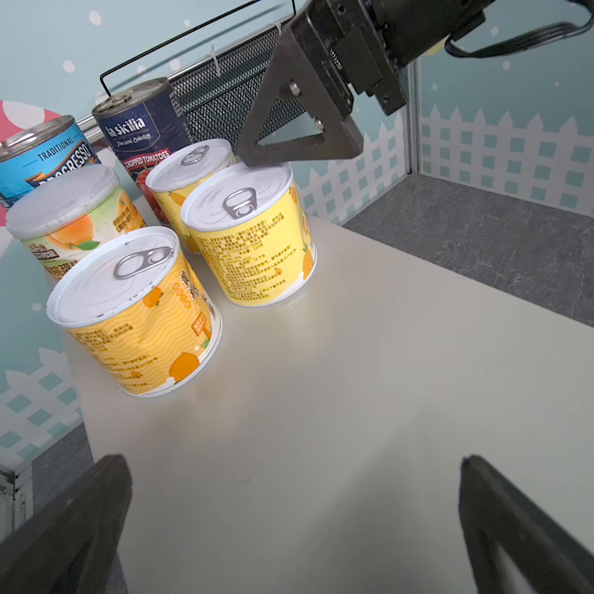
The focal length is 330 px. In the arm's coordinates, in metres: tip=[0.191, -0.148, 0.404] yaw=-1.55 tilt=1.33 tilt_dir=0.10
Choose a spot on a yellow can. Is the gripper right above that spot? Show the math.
Yellow can: at (242, 213)
Spot straight below the gripper: (325, 532)
Gap right in the picture ~ -0.022 m
Gap up in the picture ~ 0.131 m
Picture right, in the arm's axes = (cos(yaw), sin(yaw)) = (cos(-1.55), sin(-1.55)) = (0.021, -1.000)
Picture up, in the arm's axes = (-sin(yaw), cos(yaw)) = (1.000, 0.021)
Move = gap right * picture right + gap up * picture up = -0.022 * (0.021, -1.000) + 0.131 * (1.000, 0.021) = (0.131, 0.025) m
Target = tip + move = (0.191, -0.148) + (0.131, 0.025) = (0.322, -0.123) m
Length of the move = sqrt(0.131**2 + 0.025**2) = 0.133 m
Lined up (within 0.02 m)? 0.133 >= 0.02, so no
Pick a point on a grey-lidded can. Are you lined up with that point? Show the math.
Grey-lidded can: at (44, 151)
Spot straight below the gripper: (325, 532)
Gap right in the picture ~ -0.172 m
Gap up in the picture ~ 0.214 m
Picture right, in the arm's axes = (cos(yaw), sin(yaw)) = (cos(-1.55), sin(-1.55)) = (0.021, -1.000)
Picture up, in the arm's axes = (-sin(yaw), cos(yaw)) = (1.000, 0.021)
Move = gap right * picture right + gap up * picture up = -0.172 * (0.021, -1.000) + 0.214 * (1.000, 0.021) = (0.210, 0.176) m
Target = tip + move = (0.191, -0.148) + (0.210, 0.176) = (0.401, 0.028) m
Length of the move = sqrt(0.210**2 + 0.176**2) = 0.274 m
Lined up (within 0.02 m)? 0.274 >= 0.02, so no
